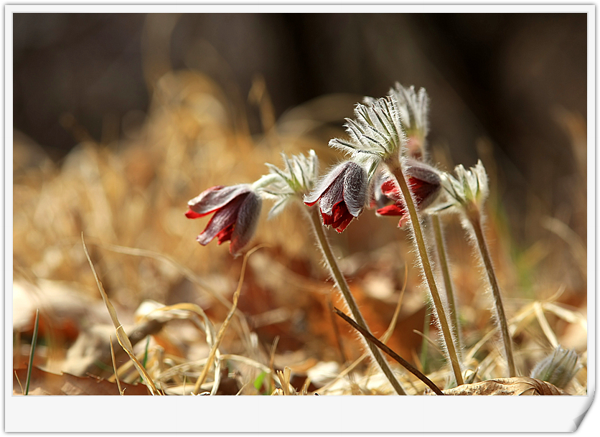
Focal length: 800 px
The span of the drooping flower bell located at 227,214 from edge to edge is 0.028 m.
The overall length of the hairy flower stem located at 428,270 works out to 0.090 m.
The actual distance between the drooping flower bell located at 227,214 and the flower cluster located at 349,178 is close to 0.062 m.
